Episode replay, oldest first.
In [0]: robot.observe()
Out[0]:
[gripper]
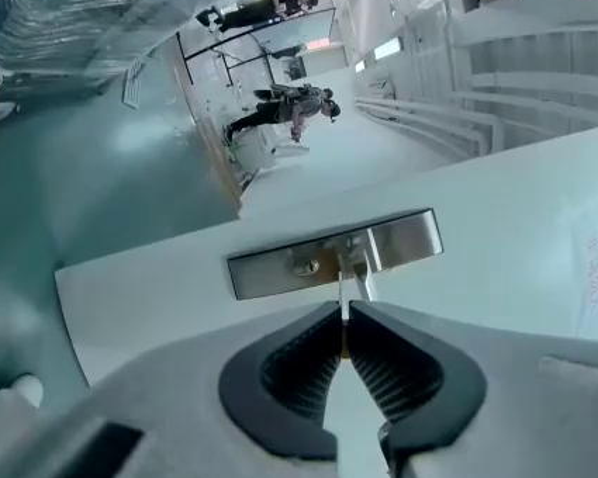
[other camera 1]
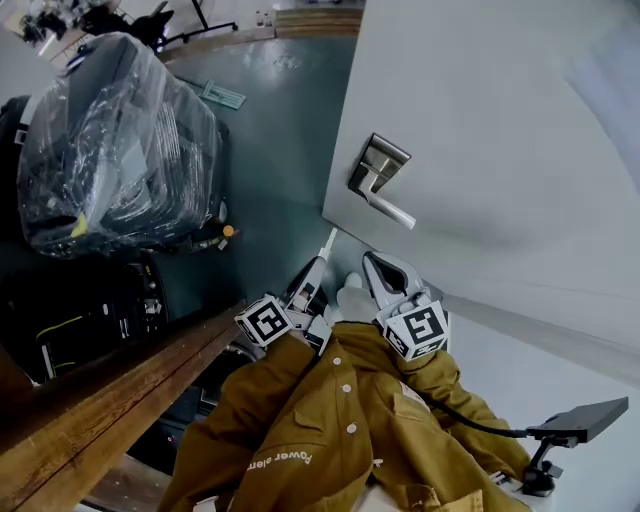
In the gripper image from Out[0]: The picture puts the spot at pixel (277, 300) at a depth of 13 inches.
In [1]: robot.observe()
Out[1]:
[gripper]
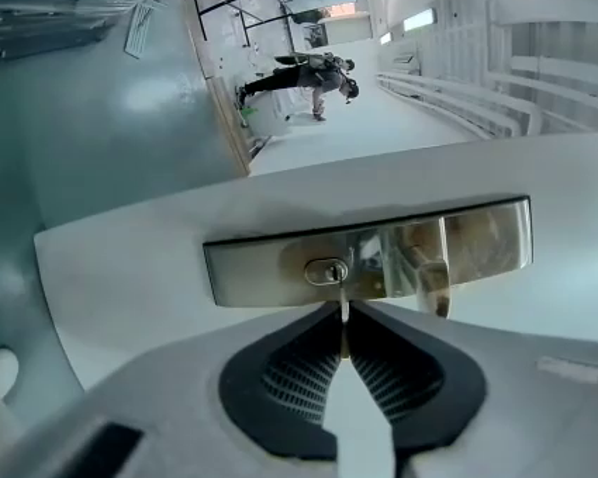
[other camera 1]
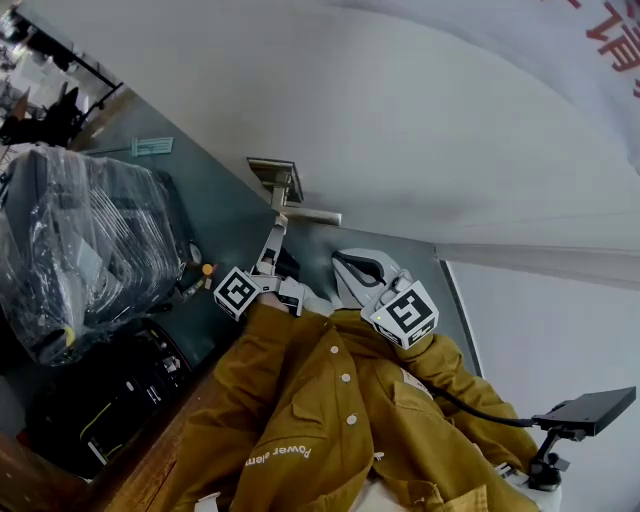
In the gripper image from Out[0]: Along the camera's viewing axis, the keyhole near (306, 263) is 12 inches out.
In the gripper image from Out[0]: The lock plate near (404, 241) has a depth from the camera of 11 inches.
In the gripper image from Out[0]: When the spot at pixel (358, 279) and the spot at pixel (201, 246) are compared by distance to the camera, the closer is the spot at pixel (358, 279).
